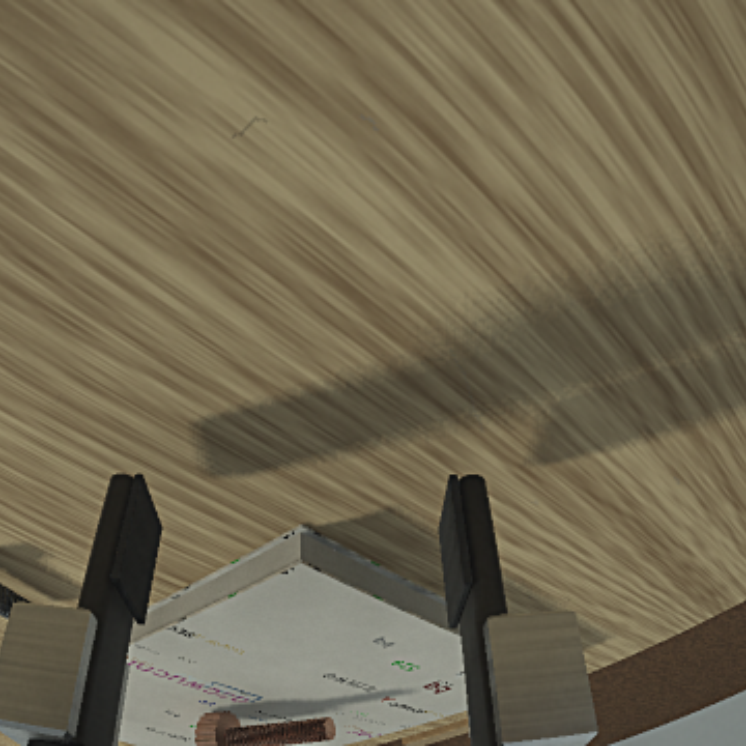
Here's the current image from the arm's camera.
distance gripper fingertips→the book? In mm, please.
79
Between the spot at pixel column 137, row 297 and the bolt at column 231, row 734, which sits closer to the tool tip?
spot at pixel column 137, row 297
